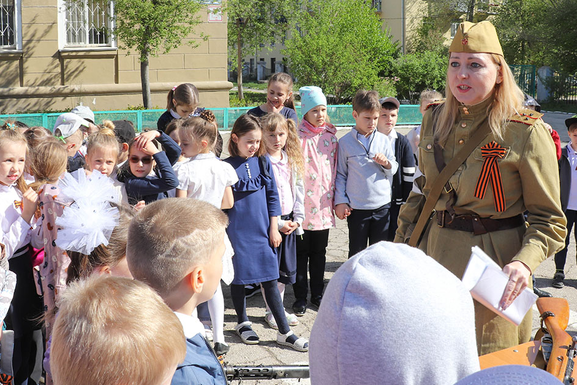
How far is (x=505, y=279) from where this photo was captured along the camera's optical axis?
222 cm

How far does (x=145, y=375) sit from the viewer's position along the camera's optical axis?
4.70ft

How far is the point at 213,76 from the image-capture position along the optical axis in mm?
17872

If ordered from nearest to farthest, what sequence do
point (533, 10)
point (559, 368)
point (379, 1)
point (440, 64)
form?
point (559, 368) < point (440, 64) < point (533, 10) < point (379, 1)

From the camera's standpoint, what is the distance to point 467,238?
2629 mm

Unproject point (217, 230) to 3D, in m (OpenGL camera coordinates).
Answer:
(-0.23, -0.12, -2.04)

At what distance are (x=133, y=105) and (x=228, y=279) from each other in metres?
13.9

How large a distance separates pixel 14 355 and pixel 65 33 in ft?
48.1

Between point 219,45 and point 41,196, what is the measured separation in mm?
14960

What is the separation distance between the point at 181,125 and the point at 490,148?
2435 millimetres

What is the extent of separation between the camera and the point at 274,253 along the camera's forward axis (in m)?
4.43

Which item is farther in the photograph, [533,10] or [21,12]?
[533,10]

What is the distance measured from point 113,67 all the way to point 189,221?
627 inches

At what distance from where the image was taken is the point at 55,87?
1623 centimetres

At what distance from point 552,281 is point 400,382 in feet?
17.5

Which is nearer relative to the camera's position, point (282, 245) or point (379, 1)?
point (282, 245)

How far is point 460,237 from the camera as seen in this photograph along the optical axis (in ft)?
8.68

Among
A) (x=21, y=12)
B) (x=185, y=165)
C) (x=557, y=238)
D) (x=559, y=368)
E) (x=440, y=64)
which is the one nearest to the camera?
(x=559, y=368)

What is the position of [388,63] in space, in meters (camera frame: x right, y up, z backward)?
(4.49, 5.82, -28.19)

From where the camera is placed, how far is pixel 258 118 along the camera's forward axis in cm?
470

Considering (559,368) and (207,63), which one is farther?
(207,63)

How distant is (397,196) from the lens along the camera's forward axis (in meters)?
5.41

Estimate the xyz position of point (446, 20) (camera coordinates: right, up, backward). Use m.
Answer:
(10.10, 10.97, -39.96)
